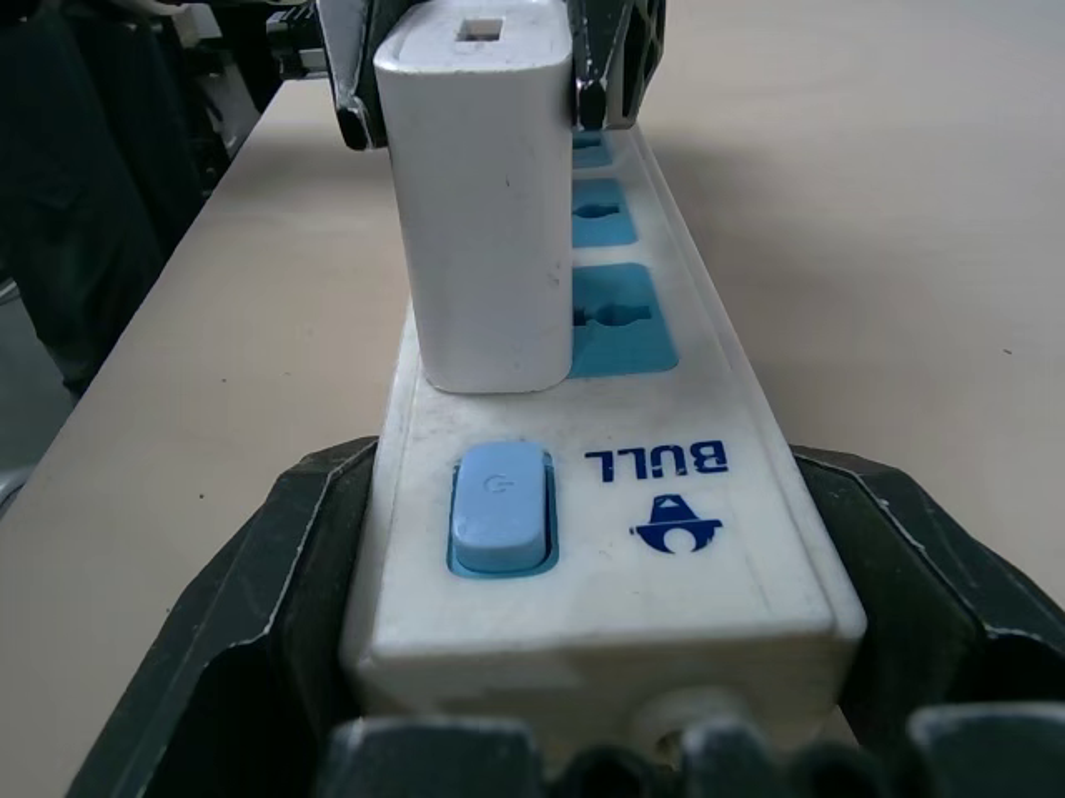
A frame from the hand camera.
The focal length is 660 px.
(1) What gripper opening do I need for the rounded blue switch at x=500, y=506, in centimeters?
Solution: About 1.1 cm
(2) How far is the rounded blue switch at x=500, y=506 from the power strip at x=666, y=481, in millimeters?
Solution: About 21 mm
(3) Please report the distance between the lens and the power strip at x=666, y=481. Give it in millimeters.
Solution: About 80 mm
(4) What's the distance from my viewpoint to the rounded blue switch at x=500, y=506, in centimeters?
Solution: About 7.5 cm
